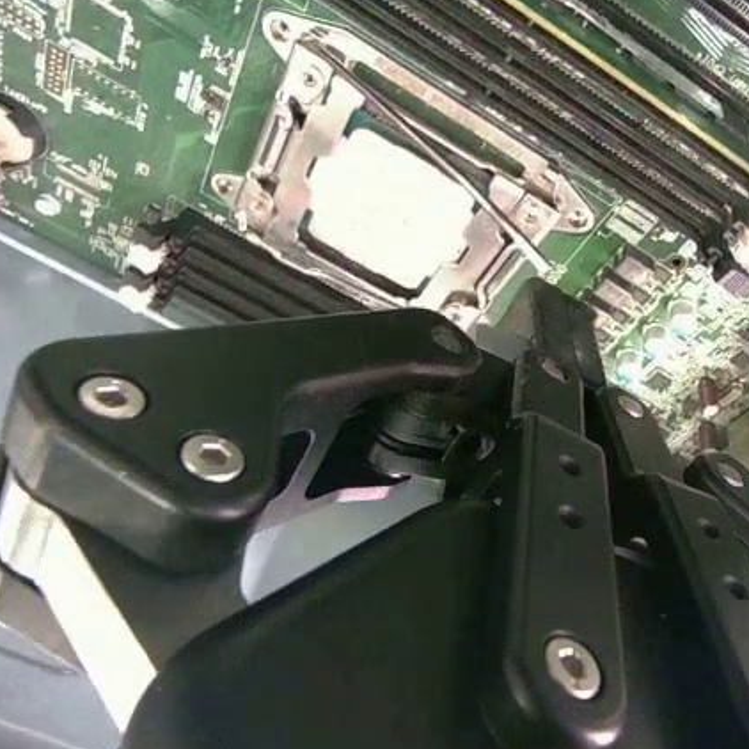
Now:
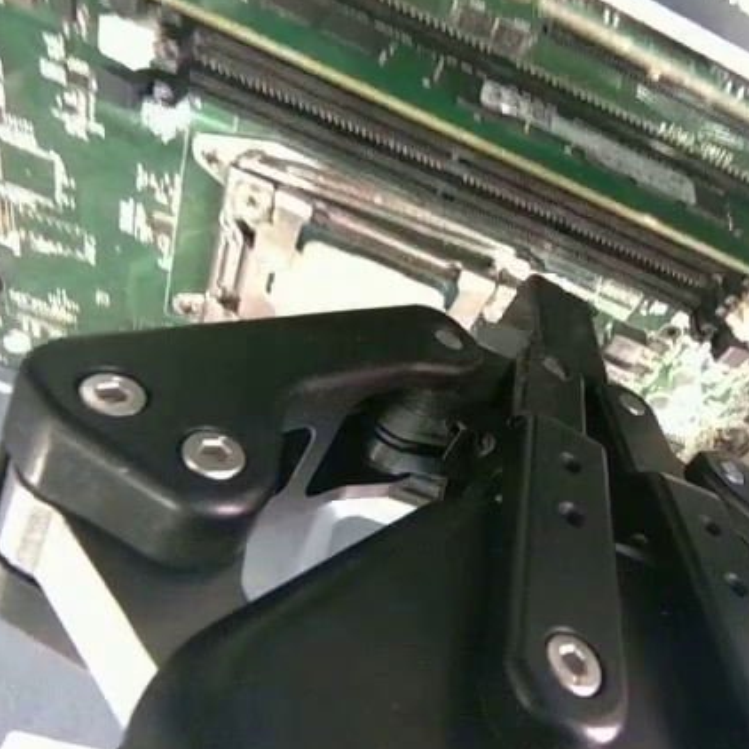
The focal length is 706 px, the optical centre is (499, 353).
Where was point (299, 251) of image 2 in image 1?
[345, 138]
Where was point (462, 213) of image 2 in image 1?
[505, 115]
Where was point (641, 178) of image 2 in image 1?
[679, 87]
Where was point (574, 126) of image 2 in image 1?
[623, 37]
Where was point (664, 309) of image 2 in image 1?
[674, 238]
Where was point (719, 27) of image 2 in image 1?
out of view
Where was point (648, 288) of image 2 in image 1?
[663, 212]
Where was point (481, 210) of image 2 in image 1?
[523, 115]
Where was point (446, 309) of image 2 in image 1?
[474, 210]
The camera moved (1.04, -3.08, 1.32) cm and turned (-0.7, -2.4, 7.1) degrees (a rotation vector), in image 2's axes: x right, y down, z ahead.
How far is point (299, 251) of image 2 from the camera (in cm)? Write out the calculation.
Match in image 1: (345, 138)
Lens distortion: small
With the camera's turn undone = (345, 138) rotated by (0.7, 2.4, -7.1) degrees = (349, 149)
Shift in y = 149 − 251 = -102 px
Pixels from centre = 149 − 353 = -204 px
Depth = (focal length × move down − pixels from centre × move ahead) ÷ shift = (706 × (-3.08) − (-204) × 1.32) ÷ (-102) = (-2174.48 − (-269.28)) ÷ (-102) = -1905.2 ÷ (-102) = 18.7 cm
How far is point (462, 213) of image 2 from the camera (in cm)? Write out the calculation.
Match in image 1: (505, 115)
Lens distortion: small
With the camera's turn undone = (505, 115) rotated by (0.7, 2.4, -7.1) degrees = (504, 105)
Shift in y = 105 − 213 = -108 px
Pixels from centre = 105 − 353 = -248 px
Depth = (focal length × move down − pixels from centre × move ahead) ÷ shift = (706 × (-3.08) − (-248) × 1.32) ÷ (-108) = (-2174.48 − (-327.36)) ÷ (-108) = -1847.12 ÷ (-108) = 17.1 cm
